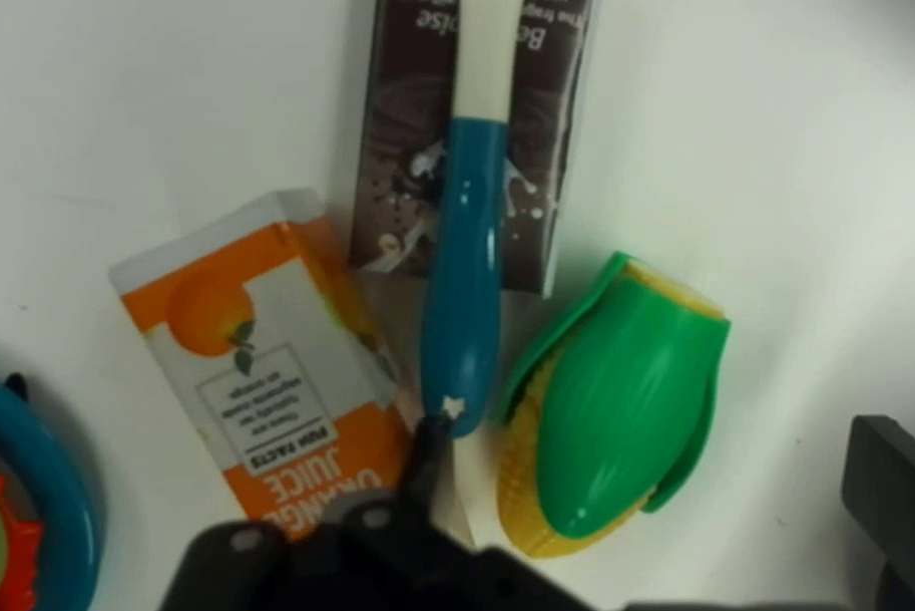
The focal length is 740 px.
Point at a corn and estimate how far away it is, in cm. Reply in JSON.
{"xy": [626, 416], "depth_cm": 14.4}
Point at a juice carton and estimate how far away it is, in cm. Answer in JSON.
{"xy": [260, 375], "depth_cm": 14.4}
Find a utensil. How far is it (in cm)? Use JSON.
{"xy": [467, 276], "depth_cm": 15.3}
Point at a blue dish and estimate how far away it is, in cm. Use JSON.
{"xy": [73, 505], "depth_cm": 18.9}
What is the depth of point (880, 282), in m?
0.19
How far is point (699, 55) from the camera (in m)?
0.18
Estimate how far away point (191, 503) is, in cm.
20.4
